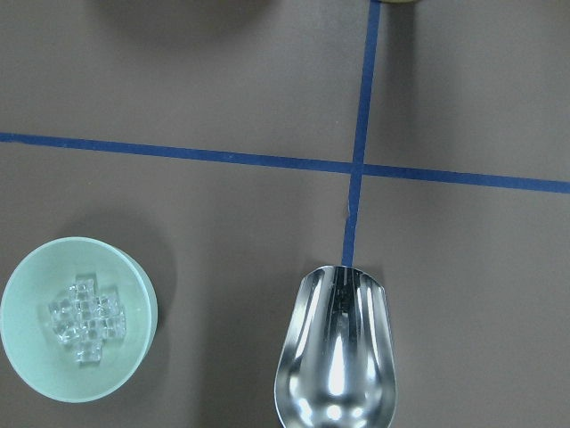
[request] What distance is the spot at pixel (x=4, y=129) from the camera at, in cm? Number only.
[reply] 41.8
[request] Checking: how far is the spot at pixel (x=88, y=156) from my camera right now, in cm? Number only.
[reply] 40.6
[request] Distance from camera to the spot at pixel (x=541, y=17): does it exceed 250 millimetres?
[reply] Yes.
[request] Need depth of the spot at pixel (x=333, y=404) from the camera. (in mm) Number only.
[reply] 333
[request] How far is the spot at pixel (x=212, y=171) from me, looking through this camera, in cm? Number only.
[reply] 39.1
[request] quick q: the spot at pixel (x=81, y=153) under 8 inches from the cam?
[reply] No.
